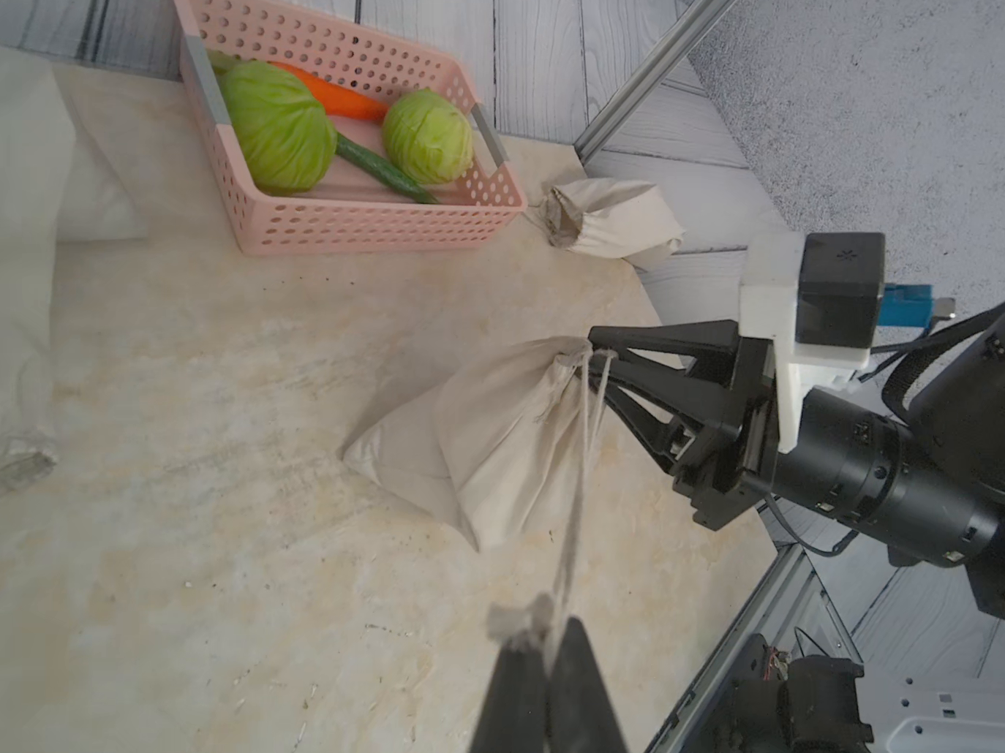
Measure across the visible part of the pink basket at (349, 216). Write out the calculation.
Actual span ≈ 21.6 cm
Edge pixels: (345, 21), (353, 252)
Span in pixels = sqrt((353 - 345)^2 + (252 - 21)^2) = 231 px
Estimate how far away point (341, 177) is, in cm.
49.9
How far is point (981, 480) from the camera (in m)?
0.196
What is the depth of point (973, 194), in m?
0.581
